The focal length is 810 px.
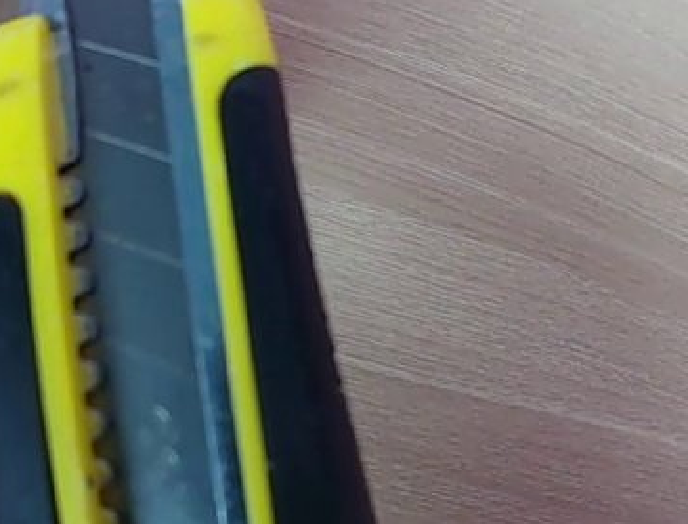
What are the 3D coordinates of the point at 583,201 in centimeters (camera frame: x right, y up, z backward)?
(8.2, 2.2, -26.5)

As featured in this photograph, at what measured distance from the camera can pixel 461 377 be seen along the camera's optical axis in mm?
243

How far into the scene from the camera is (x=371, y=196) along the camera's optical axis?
254mm

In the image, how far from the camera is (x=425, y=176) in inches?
10.18

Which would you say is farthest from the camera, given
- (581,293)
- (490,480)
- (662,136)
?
(662,136)

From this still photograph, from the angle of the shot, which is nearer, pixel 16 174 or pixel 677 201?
pixel 16 174

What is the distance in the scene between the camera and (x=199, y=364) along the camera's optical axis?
2.54 inches

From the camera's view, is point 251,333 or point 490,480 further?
point 490,480

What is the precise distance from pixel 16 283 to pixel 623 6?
11.38 inches

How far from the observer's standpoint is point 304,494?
59 mm

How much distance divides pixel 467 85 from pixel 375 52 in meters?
0.033

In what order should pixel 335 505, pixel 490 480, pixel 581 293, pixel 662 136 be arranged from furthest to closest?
pixel 662 136, pixel 581 293, pixel 490 480, pixel 335 505

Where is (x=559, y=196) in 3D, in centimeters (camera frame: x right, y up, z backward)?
(7.3, 2.3, -26.4)

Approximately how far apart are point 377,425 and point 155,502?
0.585ft

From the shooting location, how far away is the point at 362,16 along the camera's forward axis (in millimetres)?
272

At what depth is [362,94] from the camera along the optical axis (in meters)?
0.263

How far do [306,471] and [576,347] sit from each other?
20.7 centimetres

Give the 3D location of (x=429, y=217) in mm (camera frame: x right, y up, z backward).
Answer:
(27, 14, -255)

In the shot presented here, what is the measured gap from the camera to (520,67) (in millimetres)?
276

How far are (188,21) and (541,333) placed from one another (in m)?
0.200

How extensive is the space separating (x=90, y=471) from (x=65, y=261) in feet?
0.058

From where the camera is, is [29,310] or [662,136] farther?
[662,136]

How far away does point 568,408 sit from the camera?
0.245 meters
